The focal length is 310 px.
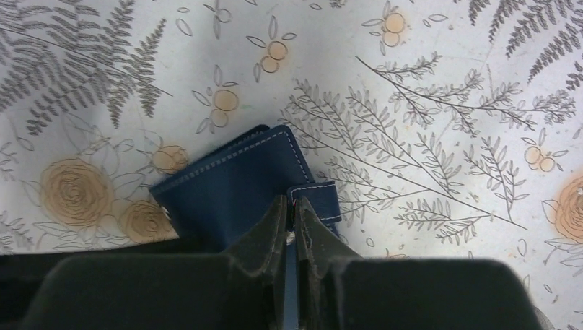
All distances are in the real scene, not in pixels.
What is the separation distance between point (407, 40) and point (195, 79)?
0.11 meters

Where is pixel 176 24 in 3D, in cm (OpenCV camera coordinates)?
(-5.8, -7.0, 15.6)

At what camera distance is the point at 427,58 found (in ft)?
0.53

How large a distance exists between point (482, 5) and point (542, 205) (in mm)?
115

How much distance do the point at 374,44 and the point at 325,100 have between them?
0.124ft

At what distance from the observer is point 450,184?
0.17 meters

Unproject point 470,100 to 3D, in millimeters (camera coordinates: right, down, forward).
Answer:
(95, -34, 164)

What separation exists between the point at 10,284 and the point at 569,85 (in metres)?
0.26

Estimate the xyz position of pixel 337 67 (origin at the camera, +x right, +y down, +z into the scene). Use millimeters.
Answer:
(24, -50, 160)

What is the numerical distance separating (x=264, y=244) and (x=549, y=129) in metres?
0.17

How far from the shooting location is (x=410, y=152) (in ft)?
0.55

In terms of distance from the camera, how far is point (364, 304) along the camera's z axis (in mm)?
32

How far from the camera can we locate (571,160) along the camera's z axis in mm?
171

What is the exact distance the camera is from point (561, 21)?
0.16 metres

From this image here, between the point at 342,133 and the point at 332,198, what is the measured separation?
35mm

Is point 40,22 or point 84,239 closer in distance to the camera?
point 40,22

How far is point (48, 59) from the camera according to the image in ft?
0.52

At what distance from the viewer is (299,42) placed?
158 millimetres

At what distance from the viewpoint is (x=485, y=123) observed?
0.546 feet
